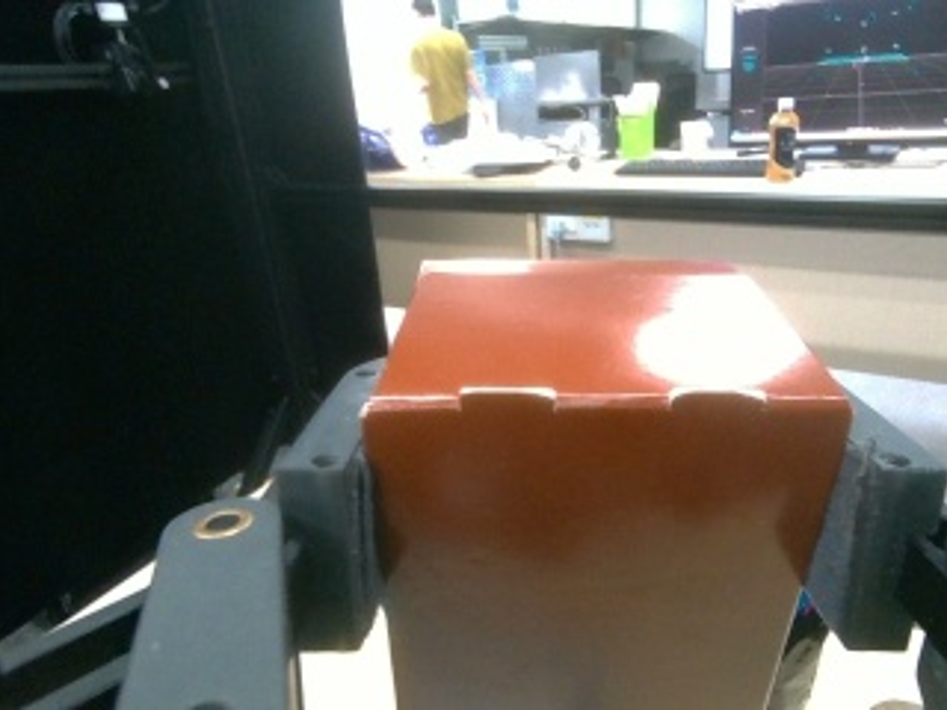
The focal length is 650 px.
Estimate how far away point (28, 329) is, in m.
1.091
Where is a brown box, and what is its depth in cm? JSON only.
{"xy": [605, 412], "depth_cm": 7.3}
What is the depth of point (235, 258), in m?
1.403
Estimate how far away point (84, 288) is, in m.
1.156
